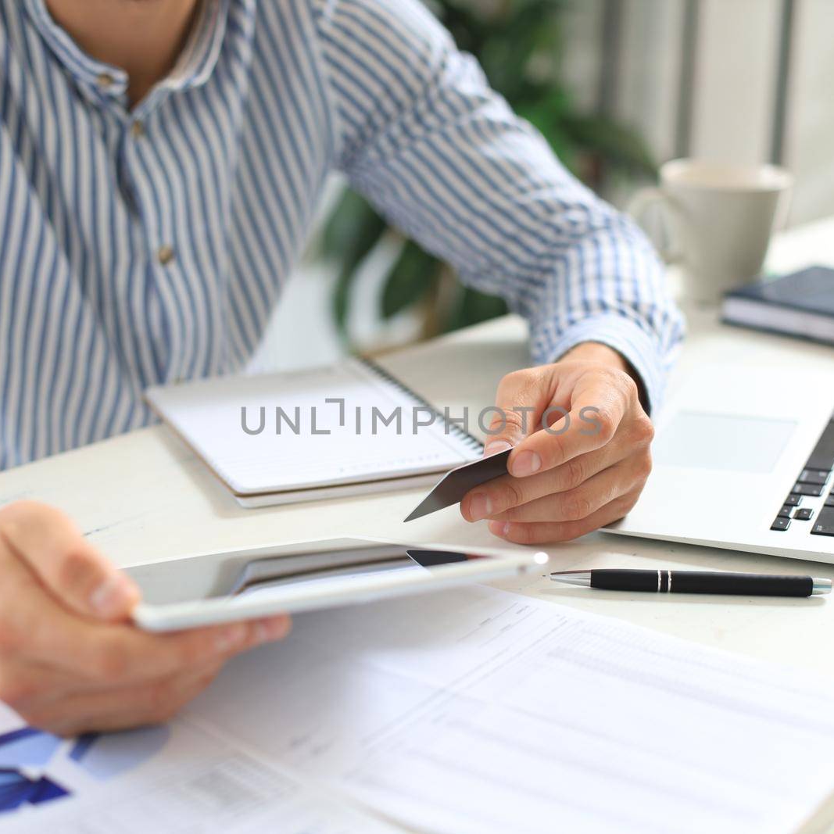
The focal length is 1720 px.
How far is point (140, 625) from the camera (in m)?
0.69
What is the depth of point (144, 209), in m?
1.15
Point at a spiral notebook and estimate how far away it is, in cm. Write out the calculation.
Position in the image: (313, 431)
Edge pixels: (163, 419), (481, 444)
Span in pixels = sqrt((481 - 163)^2 + (444 - 419)^2) = 319 px
Actual span: about 18.5 cm
Depth = focal length * actual span / span in pixels = 1720 * 18.5 / 319 = 99.7 cm
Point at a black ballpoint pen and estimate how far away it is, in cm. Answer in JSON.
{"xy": [696, 581], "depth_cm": 81.6}
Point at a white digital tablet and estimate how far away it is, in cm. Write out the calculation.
Position in the image: (307, 577)
Edge pixels: (142, 595), (547, 558)
Span in pixels = sqrt((547 - 142)^2 + (595 - 558)^2) = 407 px
Actual span: about 18.2 cm
Depth = focal length * actual span / span in pixels = 1720 * 18.2 / 407 = 76.9 cm
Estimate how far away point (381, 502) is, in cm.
92.4
